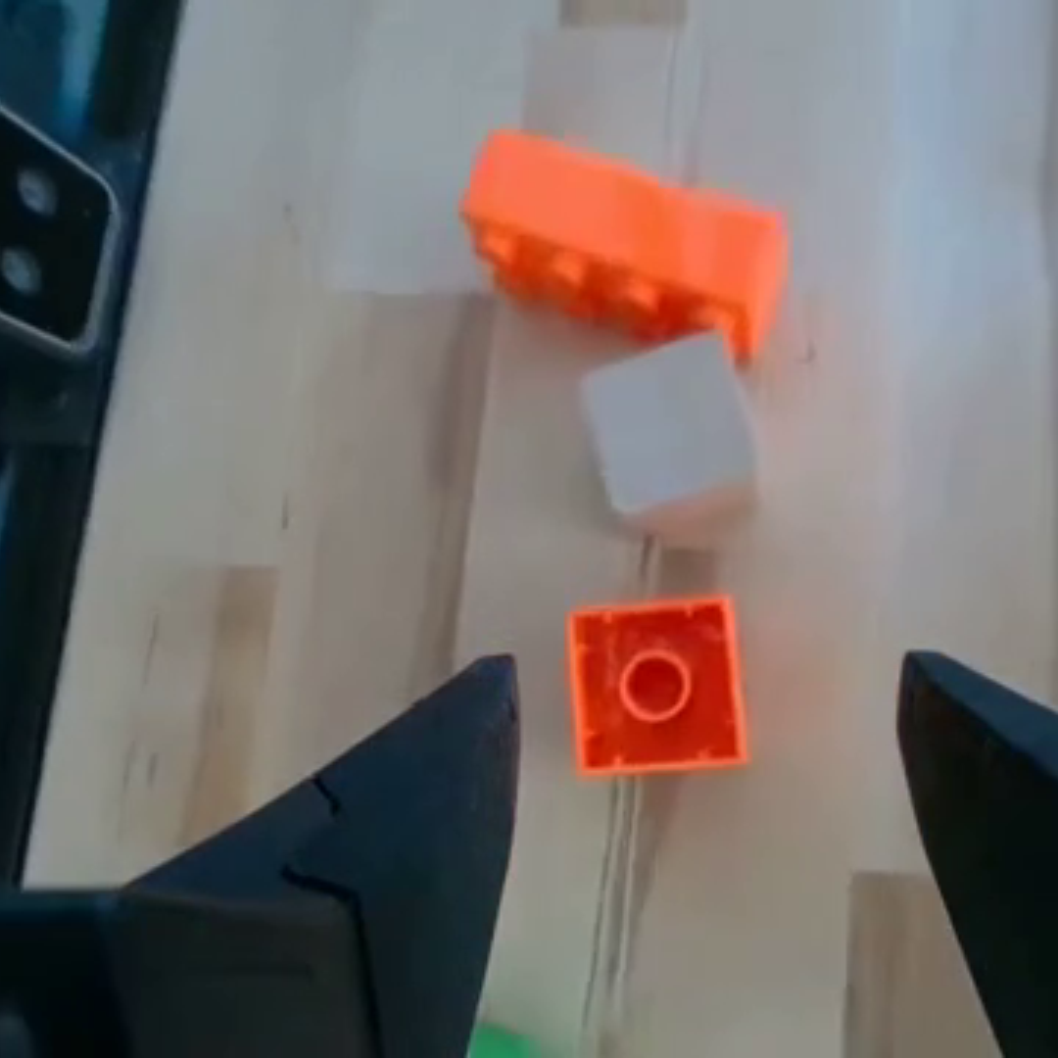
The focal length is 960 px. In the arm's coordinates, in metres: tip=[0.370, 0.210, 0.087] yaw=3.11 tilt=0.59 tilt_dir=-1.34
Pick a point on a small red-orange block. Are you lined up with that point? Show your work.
Small red-orange block: at (653, 686)
Where the gripper would land: (747, 709)
Error right in the picture ≈ -0.018 m
Error up in the picture ≈ 0.004 m
Picture right, in the arm's axes = (cos(yaw), sin(yaw)) = (cos(3.11), sin(3.11)) = (-1.000, 0.032)
Picture up, in the arm's axes = (-sin(yaw), cos(yaw)) = (-0.032, -1.000)
Move = error right × picture right + error up × picture up = -0.018 × (-1.000, 0.032) + 0.004 × (-0.032, -1.000) = (0.018, -0.005) m
New position = tip + move = (0.370, 0.210) + (0.018, -0.005) = (0.388, 0.205) m
Length of the move = √(0.018² + (-0.005)²) = 0.019 m
Lined up (within 0.02 m)? 0.019 < 0.02, so yes
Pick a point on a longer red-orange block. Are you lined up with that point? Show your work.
Longer red-orange block: at (627, 242)
Where the gripper would land: (747, 709)
Error right in the picture ≈ -0.021 m
Error up in the picture ≈ 0.088 m
Picture right, in the arm's axes = (cos(yaw), sin(yaw)) = (cos(3.11), sin(3.11)) = (-1.000, 0.032)
Picture up, in the arm's axes = (-sin(yaw), cos(yaw)) = (-0.032, -1.000)
Move = error right × picture right + error up × picture up = -0.021 × (-1.000, 0.032) + 0.088 × (-0.032, -1.000) = (0.018, -0.089) m
New position = tip + move = (0.370, 0.210) + (0.018, -0.089) = (0.388, 0.121) m
Length of the move = √(0.018² + (-0.089)²) = 0.091 m
Lined up (within 0.02 m)? 0.091 ≥ 0.02, so no
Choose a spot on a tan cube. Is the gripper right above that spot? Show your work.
Tan cube: at (665, 442)
Where the gripper would land: (747, 709)
Error right in the picture ≈ -0.015 m
Error up in the picture ≈ 0.050 m
Picture right, in the arm's axes = (cos(yaw), sin(yaw)) = (cos(3.11), sin(3.11)) = (-1.000, 0.032)
Picture up, in the arm's axes = (-sin(yaw), cos(yaw)) = (-0.032, -1.000)
Move = error right × picture right + error up × picture up = -0.015 × (-1.000, 0.032) + 0.050 × (-0.032, -1.000) = (0.013, -0.050) m
New position = tip + move = (0.370, 0.210) + (0.013, -0.050) = (0.383, 0.160) m
Length of the move = √(0.013² + (-0.050)²) = 0.052 m
Lined up (within 0.02 m)? 0.052 ≥ 0.02, so no
